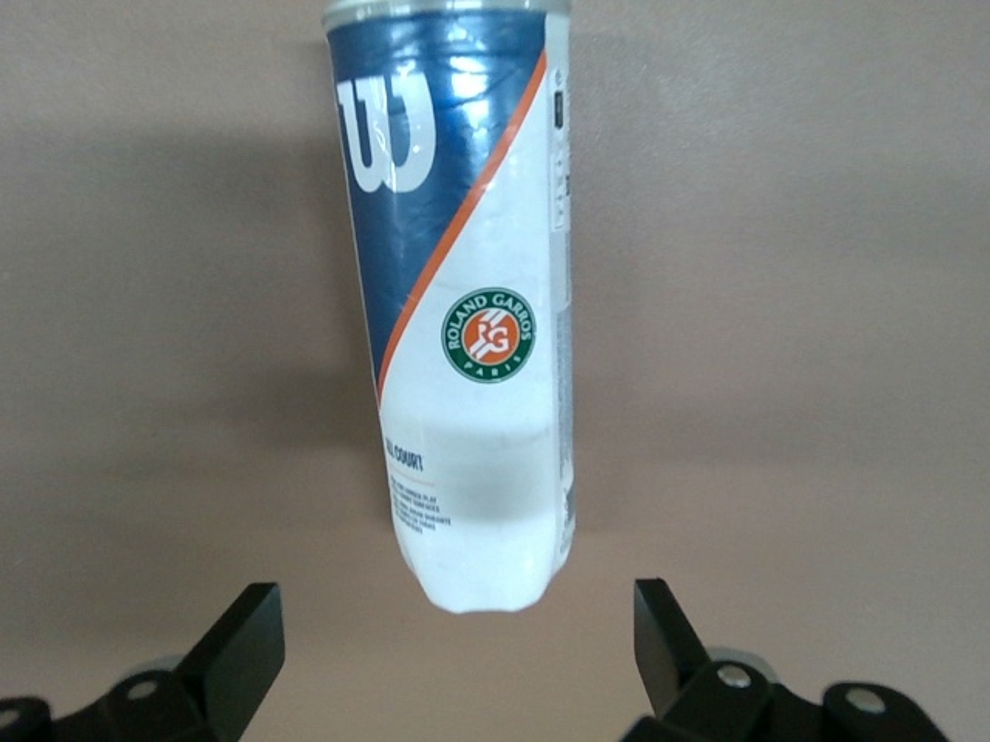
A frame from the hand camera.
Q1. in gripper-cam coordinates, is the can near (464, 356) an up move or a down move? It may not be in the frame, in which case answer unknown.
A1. up

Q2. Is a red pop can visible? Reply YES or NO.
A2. NO

